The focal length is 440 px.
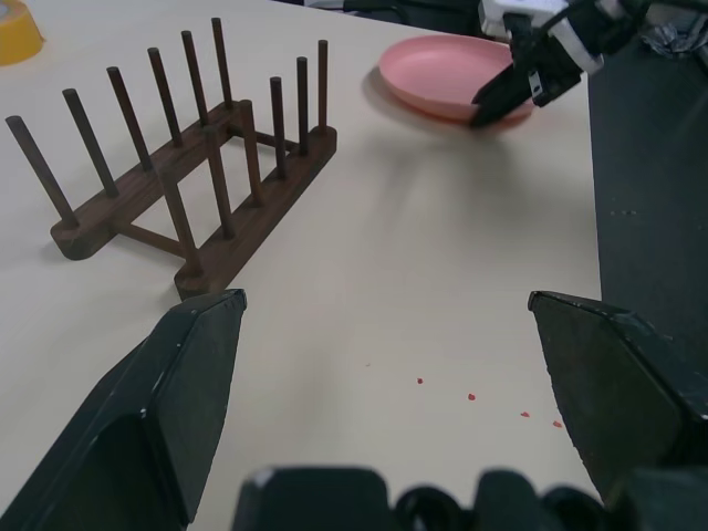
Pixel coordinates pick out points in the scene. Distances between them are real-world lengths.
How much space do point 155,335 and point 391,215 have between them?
10.64 inches

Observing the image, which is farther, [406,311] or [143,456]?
[406,311]

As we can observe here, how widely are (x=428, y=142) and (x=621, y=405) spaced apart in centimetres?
35.9

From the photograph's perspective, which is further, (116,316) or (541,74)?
(541,74)

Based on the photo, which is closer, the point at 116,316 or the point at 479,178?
the point at 116,316

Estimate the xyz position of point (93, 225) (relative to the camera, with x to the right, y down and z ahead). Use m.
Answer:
(-0.167, -0.028, 0.280)

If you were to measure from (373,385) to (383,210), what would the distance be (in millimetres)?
147

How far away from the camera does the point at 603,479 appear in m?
0.076

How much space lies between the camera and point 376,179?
14.15 inches

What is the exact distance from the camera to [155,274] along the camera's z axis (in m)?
0.278

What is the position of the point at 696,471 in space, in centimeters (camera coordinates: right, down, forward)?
(4.3, 2.5, 5.3)

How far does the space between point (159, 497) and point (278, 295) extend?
20.8 centimetres

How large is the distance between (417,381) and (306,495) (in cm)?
19.7

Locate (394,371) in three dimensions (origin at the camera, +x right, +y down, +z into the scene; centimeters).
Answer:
(2.3, 5.7, 24.0)

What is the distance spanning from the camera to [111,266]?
11.04 inches

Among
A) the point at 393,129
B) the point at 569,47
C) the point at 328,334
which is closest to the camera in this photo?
the point at 328,334

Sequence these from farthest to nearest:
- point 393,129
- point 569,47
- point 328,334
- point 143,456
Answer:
point 393,129
point 569,47
point 328,334
point 143,456

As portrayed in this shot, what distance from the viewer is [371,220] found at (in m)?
0.324

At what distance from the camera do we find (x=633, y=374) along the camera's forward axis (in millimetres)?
68

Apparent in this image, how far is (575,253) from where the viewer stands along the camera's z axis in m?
0.314

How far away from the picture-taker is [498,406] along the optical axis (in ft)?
0.752

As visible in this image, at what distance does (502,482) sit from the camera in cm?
5.4

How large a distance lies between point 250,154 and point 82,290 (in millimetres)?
134
